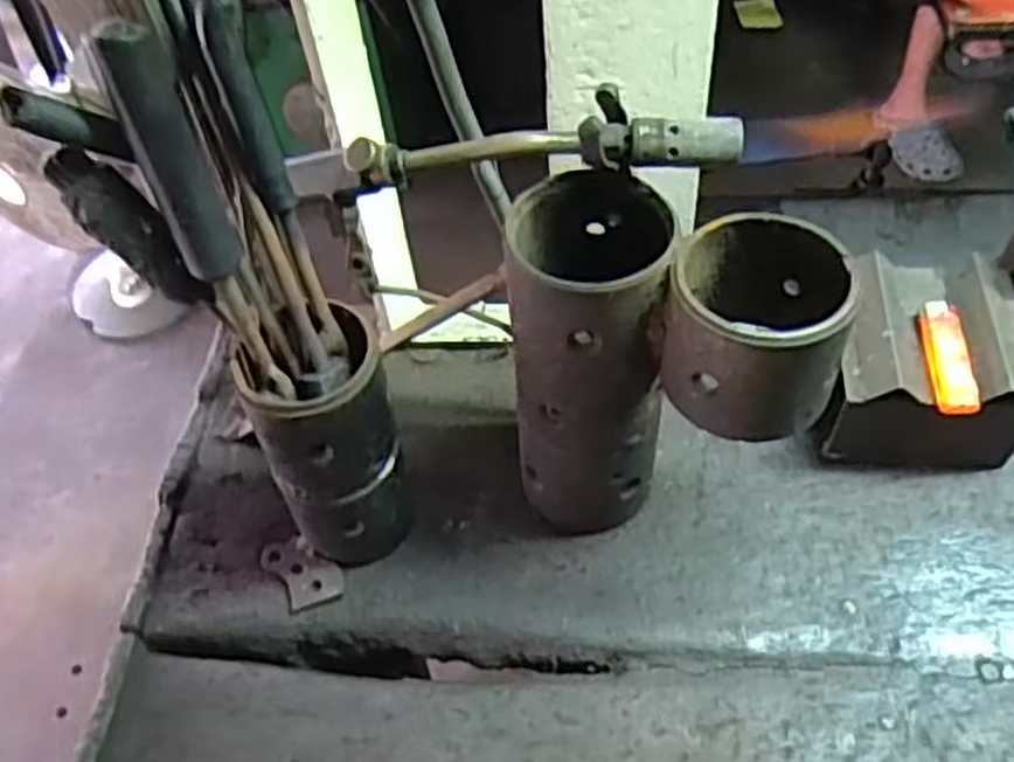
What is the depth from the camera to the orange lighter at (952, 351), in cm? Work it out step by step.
Edge pixels: (935, 300), (960, 415)
Real size parallel to the image plane ≈ 7.5 cm
Apparent size = √((960 - 935)² + (415 - 300)²) = 118 px
Focal length ≈ 920 px
Distance = focal length · real size / apparent size = 920 · 7.5 / 118 = 58.5 cm
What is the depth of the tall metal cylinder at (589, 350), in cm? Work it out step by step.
Edge pixels: (596, 168), (562, 530)
Real size parallel to the image plane ≈ 22.0 cm
Apparent size = √((596 - 562)² + (530 - 168)²) = 364 px
Distance = focal length · real size / apparent size = 920 · 22.0 / 364 = 55.6 cm
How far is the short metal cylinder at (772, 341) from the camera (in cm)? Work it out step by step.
Edge pixels: (759, 212), (759, 442)
Real size parallel to the image plane ≈ 11.6 cm
Apparent size = 442 - 212 = 230 px
Distance = focal length · real size / apparent size = 920 · 11.6 / 230 = 46.4 cm
